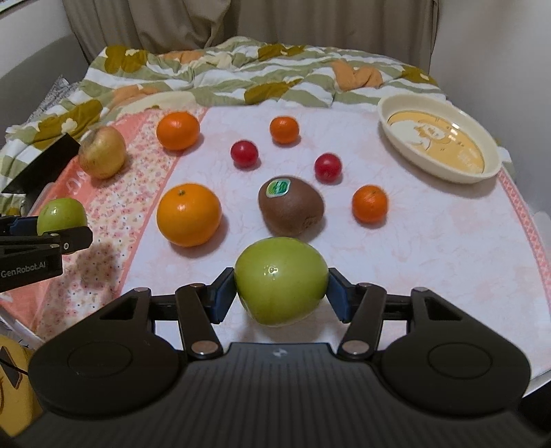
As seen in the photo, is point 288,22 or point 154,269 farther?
point 288,22

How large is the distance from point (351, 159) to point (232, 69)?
88.5 cm

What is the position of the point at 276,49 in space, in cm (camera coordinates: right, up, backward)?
(-1.5, 78.0, -105.9)

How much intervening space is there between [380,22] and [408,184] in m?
1.368

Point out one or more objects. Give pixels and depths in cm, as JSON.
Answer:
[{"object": "kiwi", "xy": [291, 206], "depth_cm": 20.9}, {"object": "cream oval dish", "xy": [439, 138], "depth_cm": 32.2}]

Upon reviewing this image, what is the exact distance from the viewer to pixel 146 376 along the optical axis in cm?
4.2

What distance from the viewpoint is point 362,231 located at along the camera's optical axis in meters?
0.235

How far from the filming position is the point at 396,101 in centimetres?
34.7

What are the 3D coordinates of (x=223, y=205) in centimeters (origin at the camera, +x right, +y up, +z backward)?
(-5.7, 0.7, -25.9)

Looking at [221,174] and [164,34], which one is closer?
[221,174]

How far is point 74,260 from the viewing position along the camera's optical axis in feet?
0.711

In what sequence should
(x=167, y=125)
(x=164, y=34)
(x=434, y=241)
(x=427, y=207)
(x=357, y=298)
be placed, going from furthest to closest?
1. (x=164, y=34)
2. (x=167, y=125)
3. (x=427, y=207)
4. (x=434, y=241)
5. (x=357, y=298)

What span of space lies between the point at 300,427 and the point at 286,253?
0.089 metres

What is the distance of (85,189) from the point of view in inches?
11.26

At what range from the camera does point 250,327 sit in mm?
183

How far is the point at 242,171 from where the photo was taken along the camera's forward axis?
0.950ft

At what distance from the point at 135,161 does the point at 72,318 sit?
22.3 centimetres

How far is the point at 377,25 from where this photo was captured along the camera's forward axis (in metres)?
1.087
